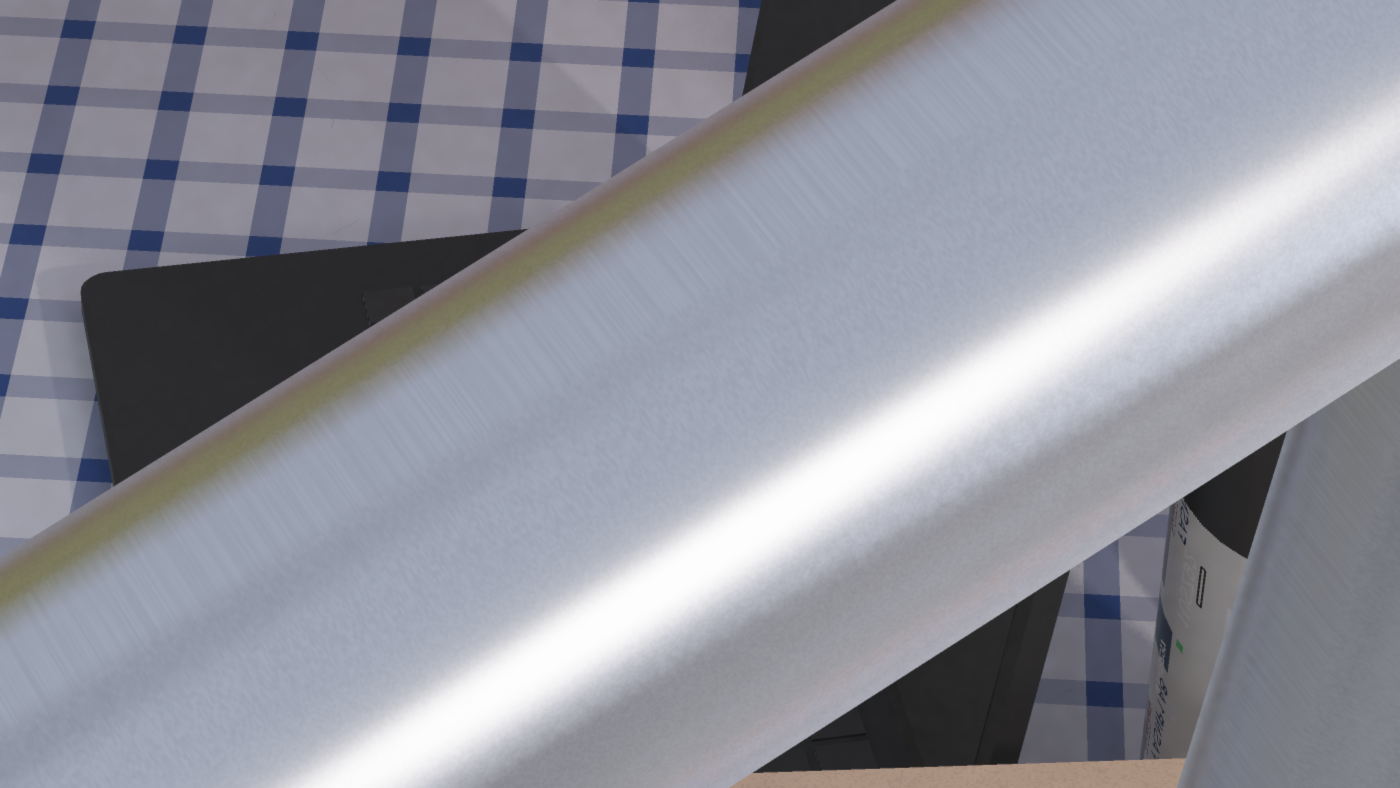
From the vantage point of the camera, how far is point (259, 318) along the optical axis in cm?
155.9

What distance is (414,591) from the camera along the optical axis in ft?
1.868

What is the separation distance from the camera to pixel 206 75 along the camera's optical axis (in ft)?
5.507

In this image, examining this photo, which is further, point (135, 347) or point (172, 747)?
point (135, 347)

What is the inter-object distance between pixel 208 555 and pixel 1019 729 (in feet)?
2.561

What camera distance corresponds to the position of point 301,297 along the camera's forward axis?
5.144ft

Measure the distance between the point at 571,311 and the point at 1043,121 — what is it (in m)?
0.060

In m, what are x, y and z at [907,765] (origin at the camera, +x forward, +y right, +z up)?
(1.411, 0.059, -0.106)

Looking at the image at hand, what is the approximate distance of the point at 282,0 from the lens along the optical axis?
1.714 m

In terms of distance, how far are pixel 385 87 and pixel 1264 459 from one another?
0.512 m

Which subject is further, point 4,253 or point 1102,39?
point 4,253

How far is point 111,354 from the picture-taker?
60.75 inches

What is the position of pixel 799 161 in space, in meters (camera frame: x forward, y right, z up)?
(0.586, 0.012, 0.027)

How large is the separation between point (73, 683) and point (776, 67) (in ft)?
3.248

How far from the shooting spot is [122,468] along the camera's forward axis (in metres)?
1.501

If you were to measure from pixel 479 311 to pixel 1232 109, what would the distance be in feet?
0.301

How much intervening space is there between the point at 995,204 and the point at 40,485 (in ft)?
3.162

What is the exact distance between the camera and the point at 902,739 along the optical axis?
4.658 ft

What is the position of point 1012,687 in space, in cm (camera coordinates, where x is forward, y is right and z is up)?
(132.8, 8.4, -7.9)

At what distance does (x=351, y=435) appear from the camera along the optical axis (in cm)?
58.0

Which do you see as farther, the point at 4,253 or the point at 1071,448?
the point at 4,253
